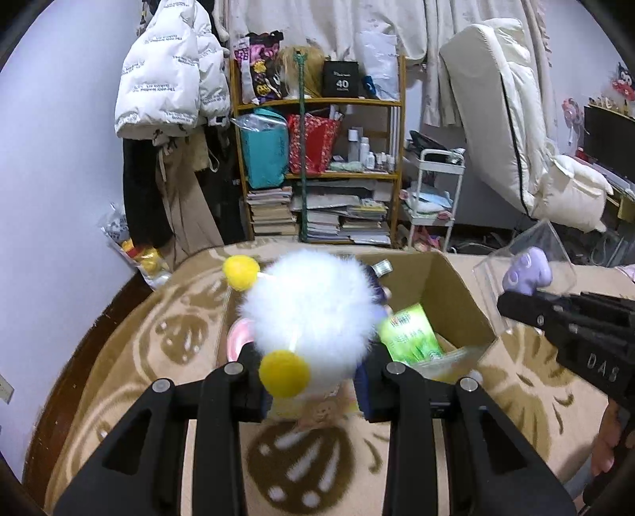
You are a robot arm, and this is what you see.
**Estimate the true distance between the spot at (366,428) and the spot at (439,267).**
20.7 centimeters

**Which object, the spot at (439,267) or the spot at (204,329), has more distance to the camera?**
the spot at (204,329)

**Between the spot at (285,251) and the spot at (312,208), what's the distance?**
60.2 centimeters

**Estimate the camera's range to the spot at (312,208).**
107.7 centimeters

